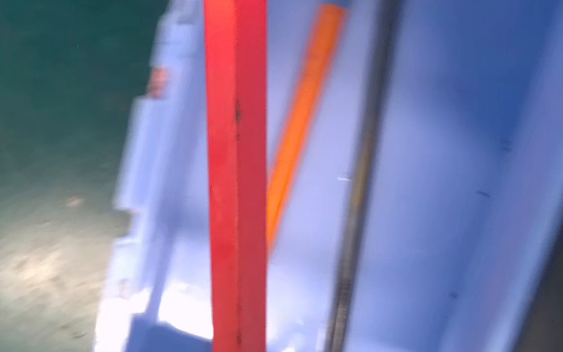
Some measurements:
(1) Which of the two, the spot at [547, 323] or the spot at [16, 299], is further from the camera?
A. the spot at [16, 299]
B. the spot at [547, 323]
Solution: A
(2) Can you estimate how far the spot at [16, 299] is from the spot at [154, 327]?
A. 6.7 centimetres
B. 3.8 centimetres
Solution: A
(3) Let me know the depth of the spot at [154, 327].
A. 33.4 centimetres
B. 12.6 centimetres
C. 20.5 centimetres
D. 54.3 centimetres
Solution: C
(4) The spot at [309, 340]: less than 50 centimetres from camera?
A. No
B. Yes
Solution: B
